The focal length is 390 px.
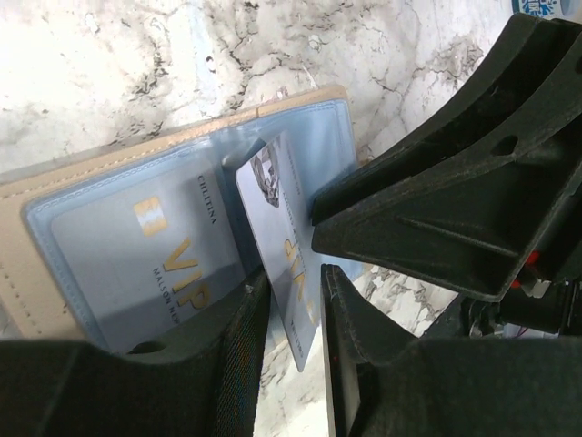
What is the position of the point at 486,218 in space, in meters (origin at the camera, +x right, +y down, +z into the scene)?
(0.078, 0.000, 0.151)

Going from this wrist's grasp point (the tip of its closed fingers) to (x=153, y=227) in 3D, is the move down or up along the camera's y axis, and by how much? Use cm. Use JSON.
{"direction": "up", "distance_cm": 1.8}

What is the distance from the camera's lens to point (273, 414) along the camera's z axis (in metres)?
0.191

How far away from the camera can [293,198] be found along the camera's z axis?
166 mm

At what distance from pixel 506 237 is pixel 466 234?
1.6 centimetres

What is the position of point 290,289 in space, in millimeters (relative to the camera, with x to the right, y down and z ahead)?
(0, 29, 158)

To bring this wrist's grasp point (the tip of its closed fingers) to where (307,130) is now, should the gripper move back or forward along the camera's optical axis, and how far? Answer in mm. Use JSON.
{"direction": "forward", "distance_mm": 25}

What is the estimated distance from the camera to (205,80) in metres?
0.145

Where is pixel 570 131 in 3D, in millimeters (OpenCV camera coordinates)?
(94, -29, 126)

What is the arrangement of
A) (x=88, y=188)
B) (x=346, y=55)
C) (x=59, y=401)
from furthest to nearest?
1. (x=346, y=55)
2. (x=88, y=188)
3. (x=59, y=401)

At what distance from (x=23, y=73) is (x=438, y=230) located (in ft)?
0.467

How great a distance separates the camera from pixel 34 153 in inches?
4.33

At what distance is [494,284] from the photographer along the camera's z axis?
0.157m

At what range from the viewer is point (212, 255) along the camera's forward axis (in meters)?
0.146

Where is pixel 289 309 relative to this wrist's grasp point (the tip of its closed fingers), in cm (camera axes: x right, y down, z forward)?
(-0.2, 1.6, 0.9)

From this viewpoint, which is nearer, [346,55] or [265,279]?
[265,279]

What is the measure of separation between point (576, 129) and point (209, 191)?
0.415 ft

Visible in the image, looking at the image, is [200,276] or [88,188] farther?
[200,276]

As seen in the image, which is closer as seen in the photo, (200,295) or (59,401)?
(59,401)

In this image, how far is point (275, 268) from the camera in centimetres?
14.6

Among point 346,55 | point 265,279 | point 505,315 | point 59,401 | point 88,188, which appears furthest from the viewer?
point 505,315

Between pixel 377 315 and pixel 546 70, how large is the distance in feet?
0.410

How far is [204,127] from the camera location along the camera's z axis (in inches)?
5.70

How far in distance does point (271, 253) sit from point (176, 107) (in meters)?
0.060

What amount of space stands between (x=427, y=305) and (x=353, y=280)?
0.115 meters

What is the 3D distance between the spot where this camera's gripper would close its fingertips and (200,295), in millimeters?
35

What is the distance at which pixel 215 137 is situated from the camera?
0.143 metres
